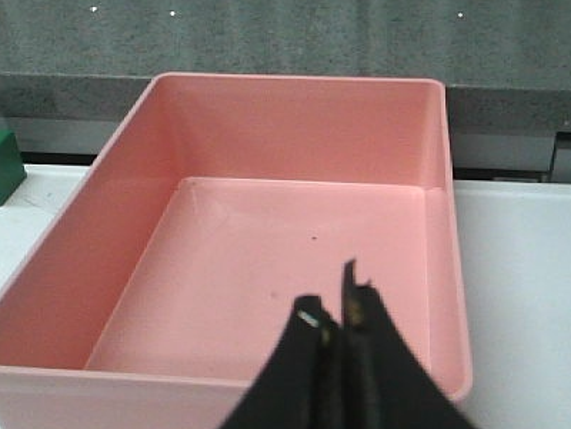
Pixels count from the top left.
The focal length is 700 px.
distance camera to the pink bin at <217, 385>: 32cm
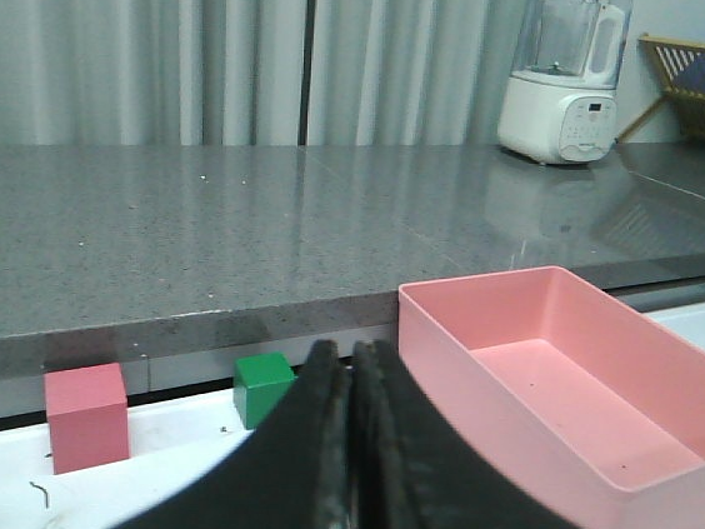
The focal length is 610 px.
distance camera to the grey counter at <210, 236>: 76cm
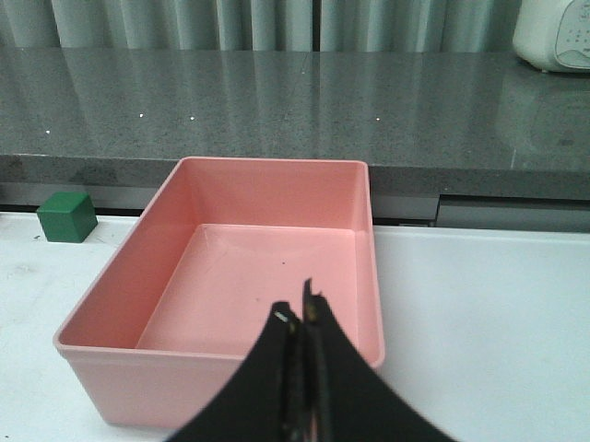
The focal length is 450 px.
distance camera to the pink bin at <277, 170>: 58cm
